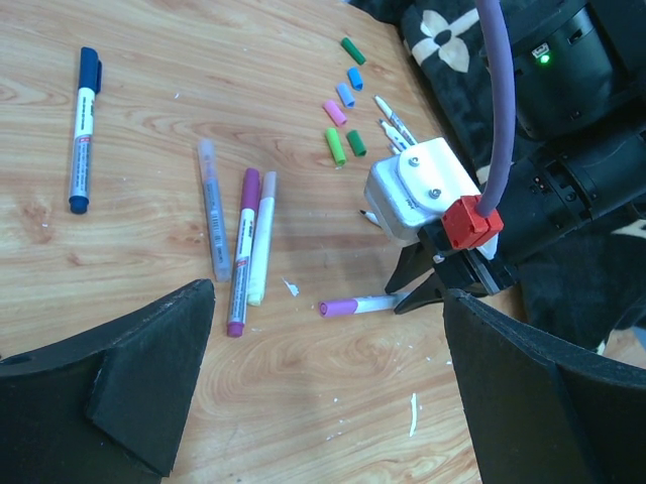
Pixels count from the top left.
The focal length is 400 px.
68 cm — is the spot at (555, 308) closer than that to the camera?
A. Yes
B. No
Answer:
A
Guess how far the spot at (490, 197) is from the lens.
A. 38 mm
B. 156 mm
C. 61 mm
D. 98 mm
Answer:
B
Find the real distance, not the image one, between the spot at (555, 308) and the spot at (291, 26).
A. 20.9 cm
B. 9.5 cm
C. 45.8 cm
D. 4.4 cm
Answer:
C
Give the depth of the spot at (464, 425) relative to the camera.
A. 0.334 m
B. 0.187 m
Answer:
A
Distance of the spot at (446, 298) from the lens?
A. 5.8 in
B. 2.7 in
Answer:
A
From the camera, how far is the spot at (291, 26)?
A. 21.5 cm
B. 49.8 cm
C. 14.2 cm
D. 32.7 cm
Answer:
B
